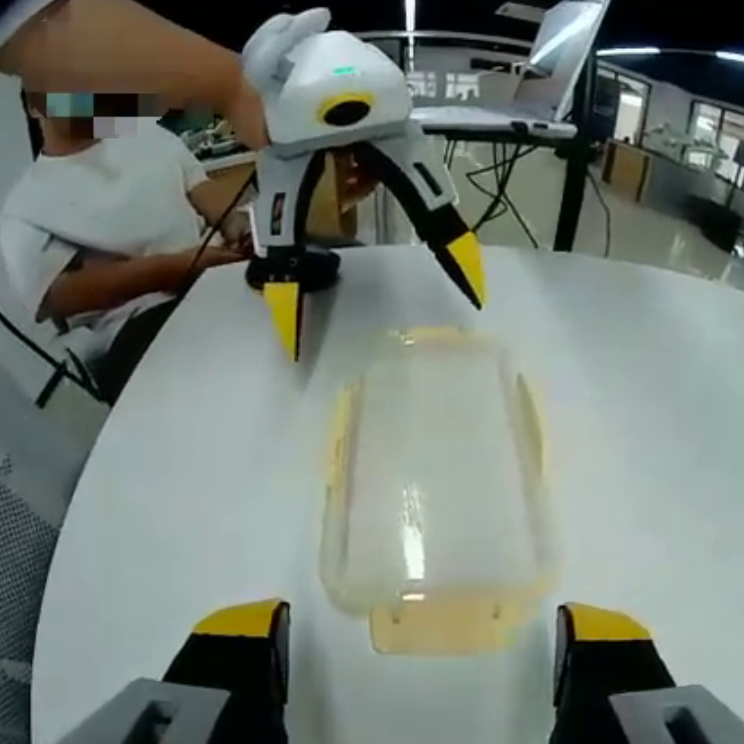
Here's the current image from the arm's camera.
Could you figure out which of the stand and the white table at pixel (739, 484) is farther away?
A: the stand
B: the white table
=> A: the stand
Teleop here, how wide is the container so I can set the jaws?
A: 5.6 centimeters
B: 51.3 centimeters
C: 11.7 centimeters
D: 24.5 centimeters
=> C: 11.7 centimeters
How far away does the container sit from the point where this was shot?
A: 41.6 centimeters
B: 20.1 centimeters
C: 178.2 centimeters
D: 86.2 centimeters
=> B: 20.1 centimeters
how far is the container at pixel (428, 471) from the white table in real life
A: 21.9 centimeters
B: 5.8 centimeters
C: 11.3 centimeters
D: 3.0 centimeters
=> A: 21.9 centimeters
